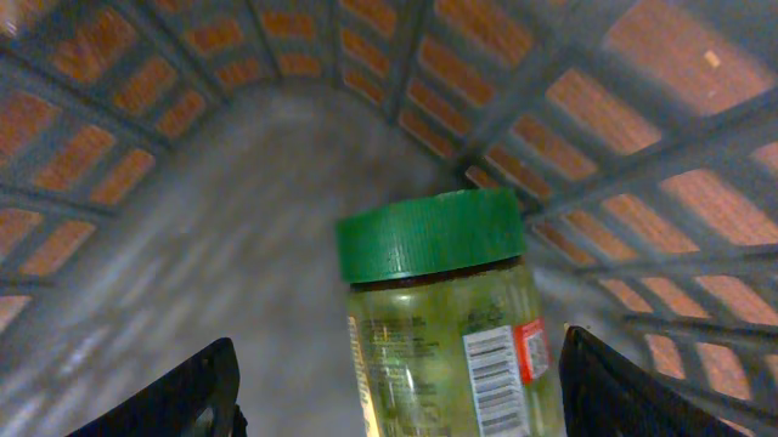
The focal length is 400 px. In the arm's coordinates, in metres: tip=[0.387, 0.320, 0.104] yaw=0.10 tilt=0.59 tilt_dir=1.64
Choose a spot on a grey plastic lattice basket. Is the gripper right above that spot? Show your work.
Grey plastic lattice basket: pixel (231, 231)
Spot straight below the gripper: (383, 318)
Gap right in the picture: about -0.069 m
Gap up in the picture: about 0.038 m
Picture right, in the arm's axes = (cos(yaw), sin(yaw)) = (cos(0.10), sin(0.10)) = (0.995, 0.100)
Picture up, in the arm's axes = (-sin(yaw), cos(yaw)) = (-0.100, 0.995)
Move = gap right * picture right + gap up * picture up = -0.069 * (0.995, 0.100) + 0.038 * (-0.100, 0.995) = (-0.072, 0.031) m
Goal = tip + move = (0.387, 0.320) + (-0.072, 0.031) = (0.315, 0.351) m
Distance to move = sqrt((-0.072)^2 + 0.031^2) = 0.078 m
Lined up (within 0.02 m)? 0.078 >= 0.02, so no
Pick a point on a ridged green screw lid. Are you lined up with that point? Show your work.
Ridged green screw lid: pixel (433, 237)
Spot straight below the gripper: (383, 318)
Gap right in the picture: about 0.012 m
Gap up in the picture: about 0.031 m
Picture right, in the arm's axes = (cos(yaw), sin(yaw)) = (cos(0.10), sin(0.10)) = (0.995, 0.100)
Picture up, in the arm's axes = (-sin(yaw), cos(yaw)) = (-0.100, 0.995)
Move = gap right * picture right + gap up * picture up = 0.012 * (0.995, 0.100) + 0.031 * (-0.100, 0.995) = (0.009, 0.032) m
Goal = tip + move = (0.387, 0.320) + (0.009, 0.032) = (0.396, 0.352) m
Distance to move = sqrt(0.009^2 + 0.032^2) = 0.033 m
Lined up (within 0.02 m)? 0.033 >= 0.02, so no
